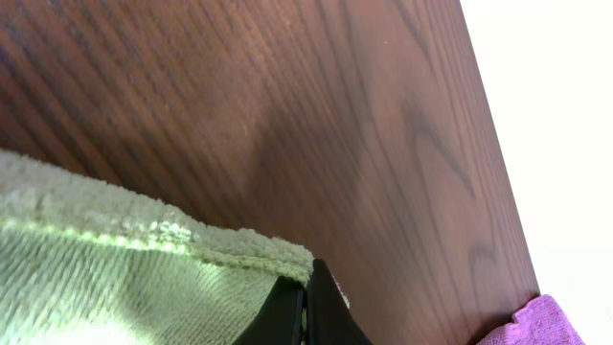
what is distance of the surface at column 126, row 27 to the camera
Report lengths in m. 0.11
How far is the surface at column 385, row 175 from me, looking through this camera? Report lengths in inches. 7
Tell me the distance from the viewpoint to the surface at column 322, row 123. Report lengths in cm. 16
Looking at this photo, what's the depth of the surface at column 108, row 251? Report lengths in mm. 100
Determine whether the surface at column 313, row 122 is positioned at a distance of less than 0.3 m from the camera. Yes.
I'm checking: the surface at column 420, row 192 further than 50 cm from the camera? No.
